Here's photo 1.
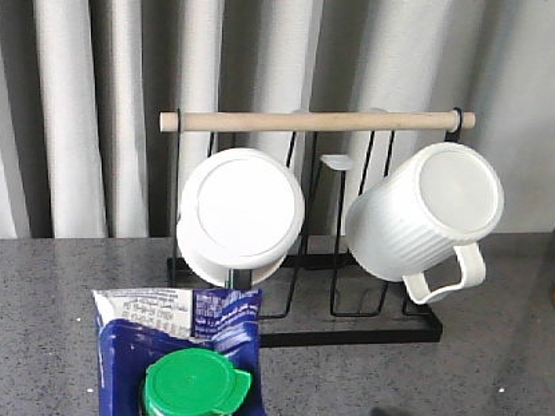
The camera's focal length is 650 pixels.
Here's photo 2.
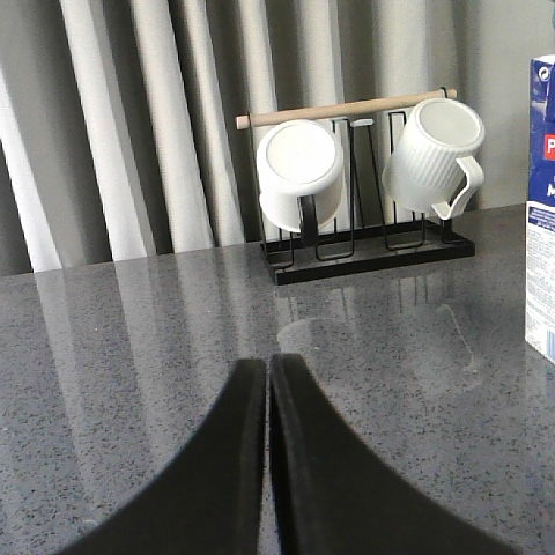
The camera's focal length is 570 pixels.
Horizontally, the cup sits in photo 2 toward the right.
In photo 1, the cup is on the right.
